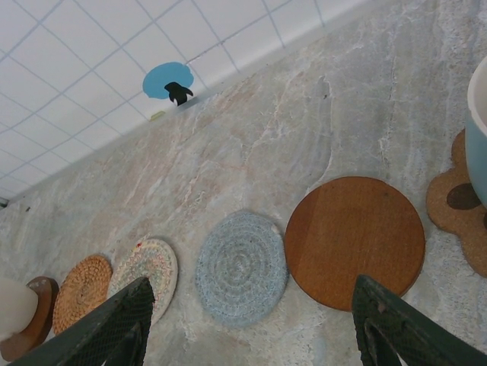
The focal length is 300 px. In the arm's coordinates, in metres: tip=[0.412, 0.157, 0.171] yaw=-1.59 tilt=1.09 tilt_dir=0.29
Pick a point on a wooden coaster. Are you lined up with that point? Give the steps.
Wooden coaster: pixel (355, 226)
Spot straight below the gripper: (364, 332)
Gap right in the image ≈ 0.010 m (measured in the arm's xy plane; from this camera angle, the point appears left of the landing spot)
Gap up in the image ≈ 0.075 m
Image right, in the arm's axes = (cos(yaw), sin(yaw)) = (cos(-1.59), sin(-1.59)) = (-0.019, -1.000)
Image up, in the arm's axes = (-sin(yaw), cos(yaw)) = (1.000, -0.019)
Move = gap right × image right + gap up × image up = 0.010 × (-0.019, -1.000) + 0.075 × (1.000, -0.019) = (0.075, -0.011) m
Goal = tip + move = (0.412, 0.157) + (0.075, -0.011) = (0.487, 0.146) m
Length of the move = √(0.075² + (-0.011)²) = 0.076 m
Lined up (within 0.02 m)? 0.076 ≥ 0.02, so no
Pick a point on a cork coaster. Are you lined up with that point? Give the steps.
Cork coaster: pixel (84, 290)
Spot straight below the gripper: (364, 332)
Gap right in the image ≈ -0.340 m
Gap up in the image ≈ 0.061 m
Image right, in the arm's axes = (cos(yaw), sin(yaw)) = (cos(-1.59), sin(-1.59)) = (-0.019, -1.000)
Image up, in the arm's axes = (-sin(yaw), cos(yaw)) = (1.000, -0.019)
Move = gap right × image right + gap up × image up = -0.340 × (-0.019, -1.000) + 0.061 × (1.000, -0.019) = (0.067, 0.339) m
Goal = tip + move = (0.412, 0.157) + (0.067, 0.339) = (0.479, 0.496) m
Length of the move = √(0.067² + 0.339²) = 0.346 m
Lined up (within 0.02 m)? 0.346 ≥ 0.02, so no
